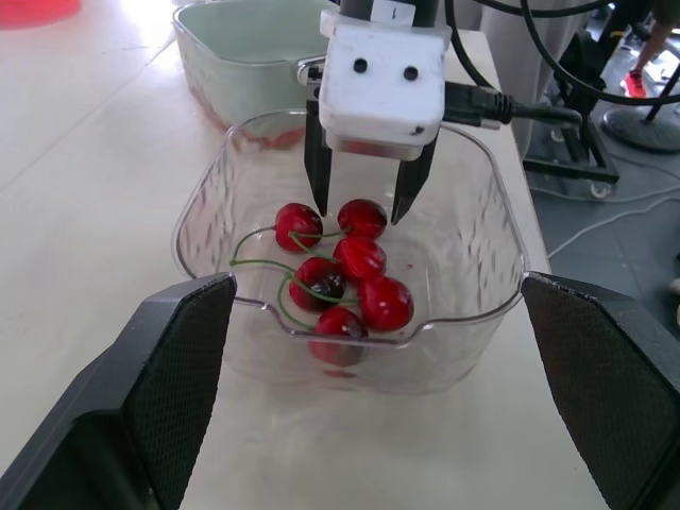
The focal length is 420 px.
Compared with the spot at pixel x=150, y=323, the spot at pixel x=357, y=37 is farther from the lens by ninety millimetres.
The camera sees the spot at pixel x=265, y=201 at a depth of two hundred ninety-four millimetres.
Of the two, the spot at pixel x=457, y=391 and the spot at pixel x=67, y=168, the farther is the spot at pixel x=67, y=168.
The distance between the lens and the spot at pixel x=194, y=298 is seventy-eight millimetres.
From where the picture was taken, the spot at pixel x=146, y=350 is about sixty-three millimetres away.
